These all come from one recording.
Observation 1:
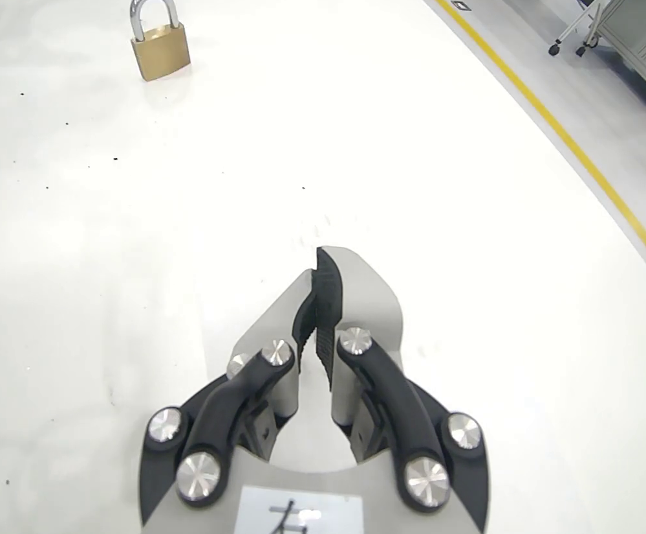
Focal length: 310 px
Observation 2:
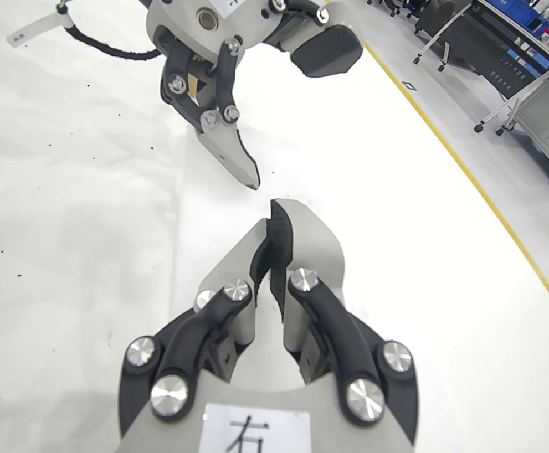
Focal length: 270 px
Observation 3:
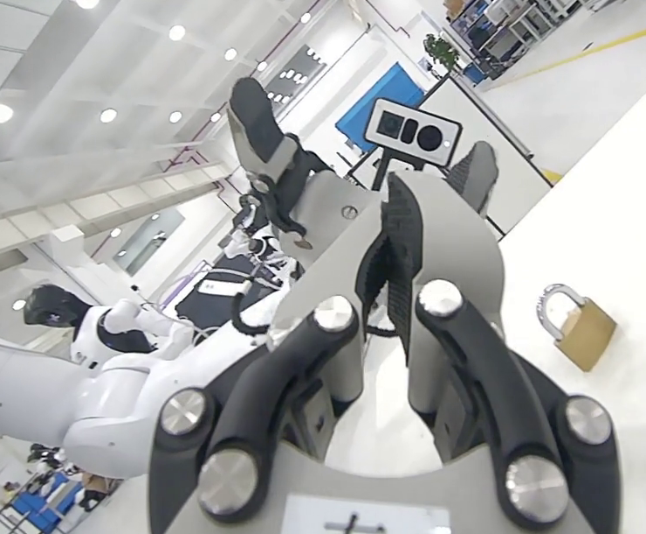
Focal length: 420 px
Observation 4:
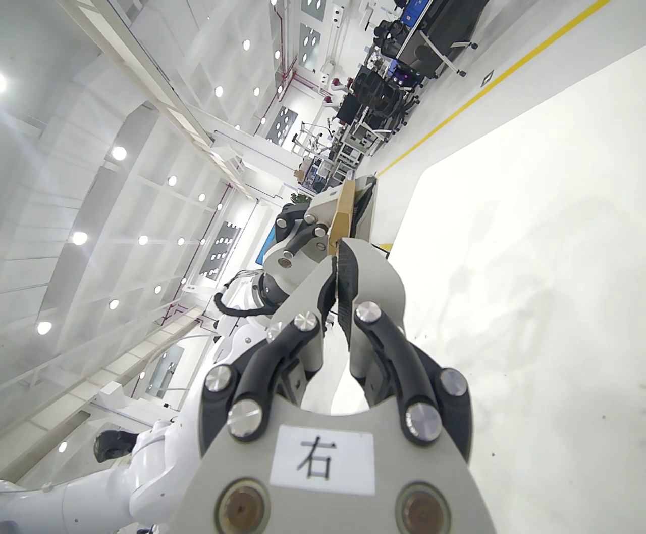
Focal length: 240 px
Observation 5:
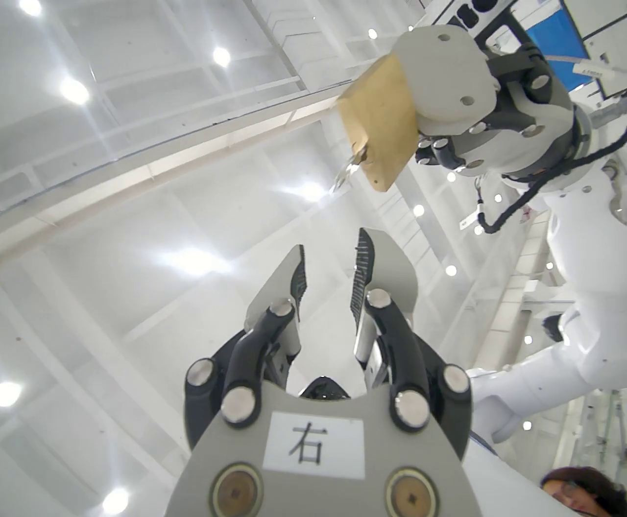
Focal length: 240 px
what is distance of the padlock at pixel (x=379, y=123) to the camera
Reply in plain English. Its depth is about 10.8 centimeters.
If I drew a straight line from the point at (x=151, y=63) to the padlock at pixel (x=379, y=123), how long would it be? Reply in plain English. My estimate is 378.0 centimeters.
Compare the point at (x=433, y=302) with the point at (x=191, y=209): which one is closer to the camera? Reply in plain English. I'd say the point at (x=191, y=209).
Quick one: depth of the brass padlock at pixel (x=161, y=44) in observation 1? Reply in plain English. Maybe 23.1 centimeters.
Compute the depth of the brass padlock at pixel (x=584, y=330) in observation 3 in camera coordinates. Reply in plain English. 29.4 centimeters or so.
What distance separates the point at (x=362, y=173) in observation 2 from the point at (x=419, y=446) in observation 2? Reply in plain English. About 23.6 centimeters apart.
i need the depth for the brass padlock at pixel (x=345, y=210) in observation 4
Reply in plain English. The camera is 13.7 centimeters from the brass padlock at pixel (x=345, y=210) in observation 4.
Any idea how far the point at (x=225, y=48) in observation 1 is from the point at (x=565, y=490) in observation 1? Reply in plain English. Roughly 42.5 centimeters in a straight line.
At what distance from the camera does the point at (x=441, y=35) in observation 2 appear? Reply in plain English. Roughly 257.3 centimeters.
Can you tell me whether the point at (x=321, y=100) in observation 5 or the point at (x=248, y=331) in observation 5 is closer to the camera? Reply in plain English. The point at (x=248, y=331) in observation 5, by the look of it.
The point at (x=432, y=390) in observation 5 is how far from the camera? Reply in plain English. The point at (x=432, y=390) in observation 5 sits about 6.6 centimeters away.
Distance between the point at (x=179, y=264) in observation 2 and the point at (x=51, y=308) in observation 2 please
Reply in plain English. roughly 8.1 centimeters
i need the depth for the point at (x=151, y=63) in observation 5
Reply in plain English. I'd say 253.5 centimeters.
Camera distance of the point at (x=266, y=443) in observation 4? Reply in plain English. 5.2 centimeters or so.
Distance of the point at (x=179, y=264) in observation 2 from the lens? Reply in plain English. Roughly 18.4 centimeters from the viewpoint.
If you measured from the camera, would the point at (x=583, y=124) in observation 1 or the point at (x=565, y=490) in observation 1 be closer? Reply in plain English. Pretty sure it's the point at (x=565, y=490) in observation 1.
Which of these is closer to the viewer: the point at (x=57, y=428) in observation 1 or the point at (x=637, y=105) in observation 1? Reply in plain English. Closer: the point at (x=57, y=428) in observation 1
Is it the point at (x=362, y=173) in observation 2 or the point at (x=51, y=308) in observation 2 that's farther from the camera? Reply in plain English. That's the point at (x=362, y=173) in observation 2.
